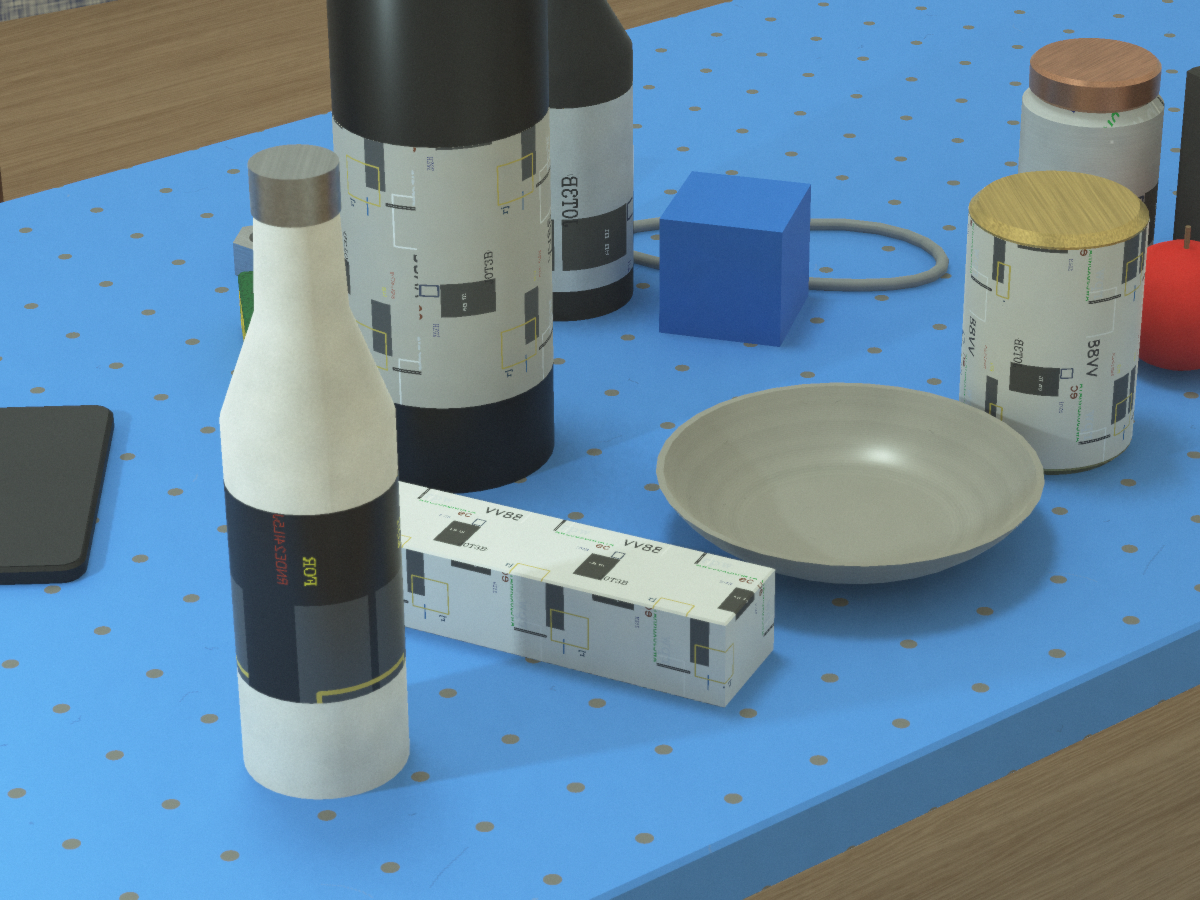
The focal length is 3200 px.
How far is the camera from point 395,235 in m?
1.28

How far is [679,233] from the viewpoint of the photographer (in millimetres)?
1440

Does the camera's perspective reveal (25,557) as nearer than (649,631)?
No

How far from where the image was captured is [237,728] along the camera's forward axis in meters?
1.17

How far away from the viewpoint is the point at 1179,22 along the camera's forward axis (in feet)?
5.96

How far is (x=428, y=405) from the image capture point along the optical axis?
131.3cm

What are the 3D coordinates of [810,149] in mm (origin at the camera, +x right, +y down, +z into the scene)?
(109, -155, 1656)

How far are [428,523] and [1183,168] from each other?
428 mm

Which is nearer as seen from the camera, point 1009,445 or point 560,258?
point 1009,445

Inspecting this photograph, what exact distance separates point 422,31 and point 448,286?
10.9 centimetres

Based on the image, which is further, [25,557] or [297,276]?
[25,557]

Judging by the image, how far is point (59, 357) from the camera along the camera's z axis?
4.750 feet

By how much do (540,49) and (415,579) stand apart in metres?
0.22

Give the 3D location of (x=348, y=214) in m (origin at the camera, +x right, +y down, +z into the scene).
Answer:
(-0.102, -0.095, 1.295)

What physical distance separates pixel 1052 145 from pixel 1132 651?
0.31 metres

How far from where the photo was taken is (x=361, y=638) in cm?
110.8

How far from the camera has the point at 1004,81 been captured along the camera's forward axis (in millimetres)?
1739
